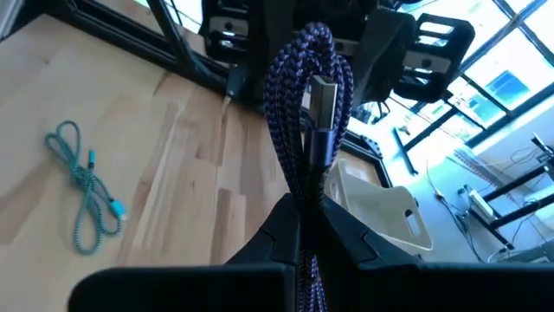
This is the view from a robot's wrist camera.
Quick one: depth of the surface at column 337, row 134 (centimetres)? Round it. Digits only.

9

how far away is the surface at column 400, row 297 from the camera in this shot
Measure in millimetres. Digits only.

40

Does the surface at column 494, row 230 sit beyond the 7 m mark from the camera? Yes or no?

No

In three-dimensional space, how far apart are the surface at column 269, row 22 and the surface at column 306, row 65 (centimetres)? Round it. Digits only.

11

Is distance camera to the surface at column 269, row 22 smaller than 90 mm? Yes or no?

No

